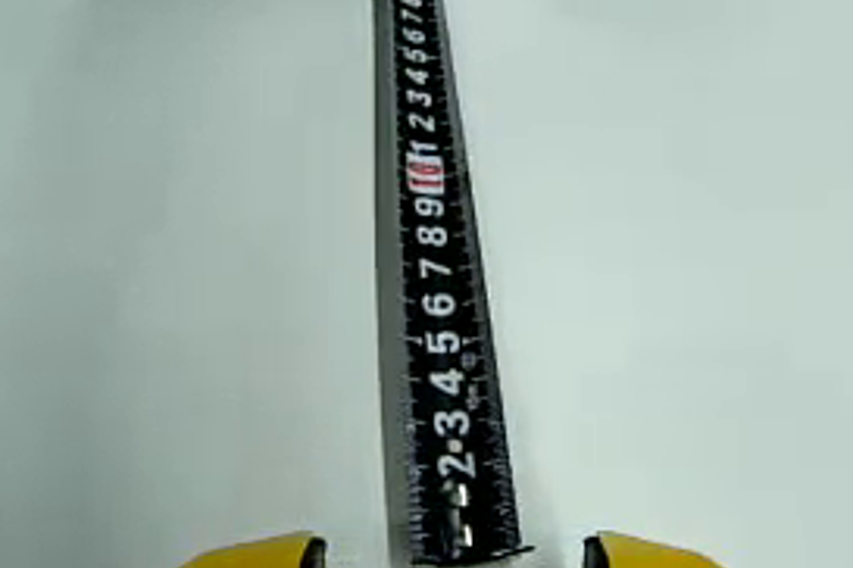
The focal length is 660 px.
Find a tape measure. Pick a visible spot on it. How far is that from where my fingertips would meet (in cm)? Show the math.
Where the fingertips would meet: pixel (478, 516), depth ~ 12.5 cm
Tape measure: pixel (442, 394), depth ~ 14.9 cm
Ahead = object depth - fingertip depth = 14.9 - 12.5 = 2.4 cm
Right of the fingertips ~ -0.8 cm
Down from the fingertips ~ -2.0 cm
Straight-line distance = sqrt(ahead**2 + right**2 + down**2) = sqrt(2.4**2 + (-0.8)**2 + (-2.0)**2) = 3.2 cm
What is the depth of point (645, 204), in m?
0.198
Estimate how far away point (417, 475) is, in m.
0.139
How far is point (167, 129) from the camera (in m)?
0.199
